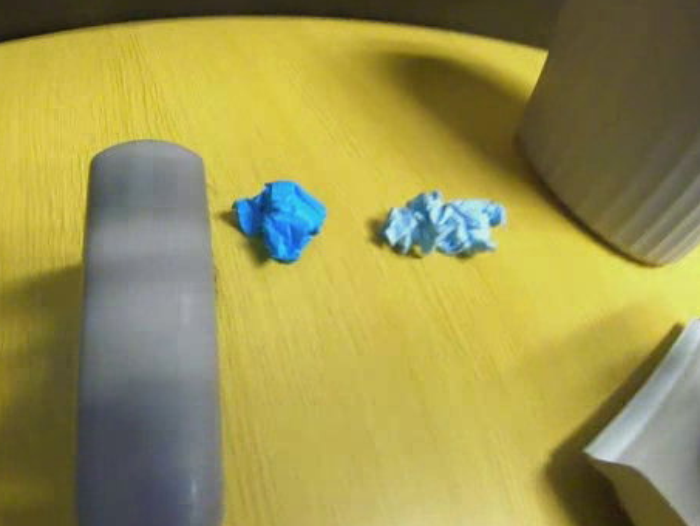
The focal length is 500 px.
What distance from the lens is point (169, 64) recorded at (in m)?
0.364

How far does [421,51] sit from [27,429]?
51.7 centimetres

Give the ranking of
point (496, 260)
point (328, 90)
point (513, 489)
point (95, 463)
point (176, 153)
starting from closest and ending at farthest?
point (95, 463) < point (176, 153) < point (513, 489) < point (496, 260) < point (328, 90)

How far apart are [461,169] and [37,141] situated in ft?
0.972

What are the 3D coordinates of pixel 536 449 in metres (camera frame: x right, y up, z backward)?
(0.107, -0.100, -0.232)

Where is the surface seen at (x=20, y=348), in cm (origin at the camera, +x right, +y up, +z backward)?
(-14.7, -4.3, -18.4)

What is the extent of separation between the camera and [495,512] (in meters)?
0.205

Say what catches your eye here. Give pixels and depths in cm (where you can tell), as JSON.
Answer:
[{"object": "white ribbed garbage bin", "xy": [655, 126]}, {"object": "pale blue scrap", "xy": [442, 225], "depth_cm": 28.6}, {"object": "dark blue paper scrap", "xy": [283, 218], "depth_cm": 24.8}, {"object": "grey broom", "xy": [149, 350], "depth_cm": 10.2}]

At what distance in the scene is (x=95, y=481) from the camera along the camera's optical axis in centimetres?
8.3

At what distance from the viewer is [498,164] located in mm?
378

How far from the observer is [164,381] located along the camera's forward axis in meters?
0.099

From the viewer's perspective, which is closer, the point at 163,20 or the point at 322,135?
the point at 322,135

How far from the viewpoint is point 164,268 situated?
0.114m

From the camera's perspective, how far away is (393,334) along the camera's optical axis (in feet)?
0.814

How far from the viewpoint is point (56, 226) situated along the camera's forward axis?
0.764 ft

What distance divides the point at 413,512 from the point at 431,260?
0.154 metres

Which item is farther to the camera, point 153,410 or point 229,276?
point 229,276

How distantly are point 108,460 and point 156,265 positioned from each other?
55mm
